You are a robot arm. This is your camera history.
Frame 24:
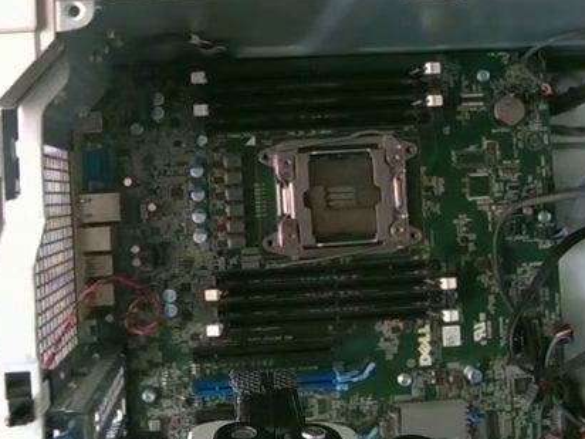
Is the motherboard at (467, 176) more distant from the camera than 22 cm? Yes.
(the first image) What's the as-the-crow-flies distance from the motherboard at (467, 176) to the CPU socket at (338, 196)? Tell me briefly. About 8.7 cm, straight-line.
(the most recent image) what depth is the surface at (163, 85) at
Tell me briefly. Close to 34.9 cm.
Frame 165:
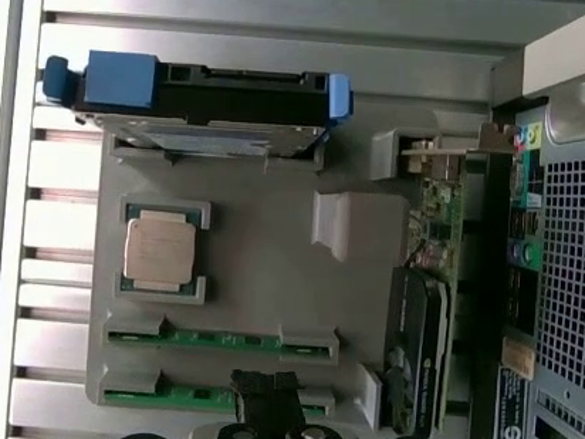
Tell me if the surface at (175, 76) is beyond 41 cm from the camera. No.
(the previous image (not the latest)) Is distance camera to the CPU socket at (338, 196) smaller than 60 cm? Yes.
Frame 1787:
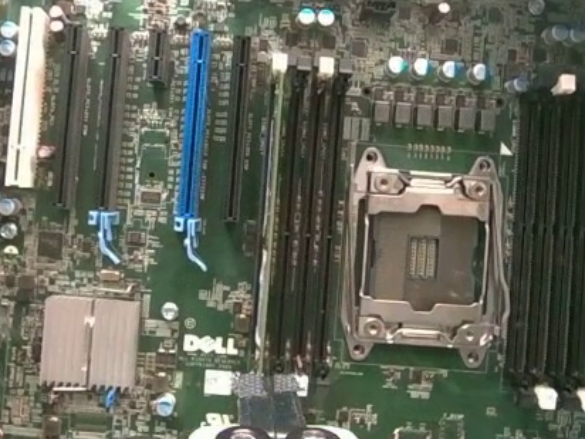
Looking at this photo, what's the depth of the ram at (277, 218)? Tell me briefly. I'd say 27.8 cm.
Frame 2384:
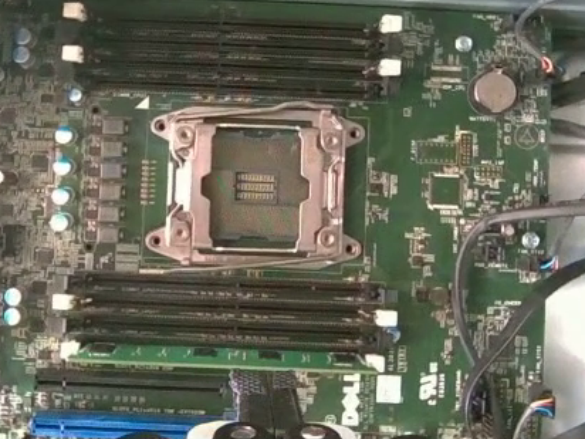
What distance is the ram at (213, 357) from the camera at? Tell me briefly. Roughly 25.4 cm from the viewpoint.
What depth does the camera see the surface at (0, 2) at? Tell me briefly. It's about 25.9 cm away.
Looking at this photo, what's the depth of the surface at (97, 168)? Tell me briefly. The depth is 26.5 cm.
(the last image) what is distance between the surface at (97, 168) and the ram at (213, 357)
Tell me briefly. Best guess: 10.6 cm.
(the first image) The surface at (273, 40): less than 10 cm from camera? No.
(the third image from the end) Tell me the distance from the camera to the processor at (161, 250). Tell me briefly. 34.6 cm from the camera.
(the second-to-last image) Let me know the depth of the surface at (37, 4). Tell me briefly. That's 26.5 cm.
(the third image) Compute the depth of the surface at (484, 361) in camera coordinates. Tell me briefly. Its depth is about 29.1 cm.
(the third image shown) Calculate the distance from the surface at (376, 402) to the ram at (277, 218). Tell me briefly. Close to 10.4 cm.
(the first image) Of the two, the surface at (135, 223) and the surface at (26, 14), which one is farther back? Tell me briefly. The surface at (135, 223) is more distant.
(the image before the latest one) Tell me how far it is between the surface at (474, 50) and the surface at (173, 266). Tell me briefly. Somewhere around 18.6 cm.
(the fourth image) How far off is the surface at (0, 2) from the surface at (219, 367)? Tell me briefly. Around 20.6 cm.
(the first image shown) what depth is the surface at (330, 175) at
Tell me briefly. The camera is 36.3 cm from the surface at (330, 175).
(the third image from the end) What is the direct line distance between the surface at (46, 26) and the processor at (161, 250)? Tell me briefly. About 17.2 cm, straight-line.
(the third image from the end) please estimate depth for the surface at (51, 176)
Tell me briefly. That's 36.0 cm.
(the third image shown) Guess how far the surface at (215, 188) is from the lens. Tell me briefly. Estimated at 27.6 cm.
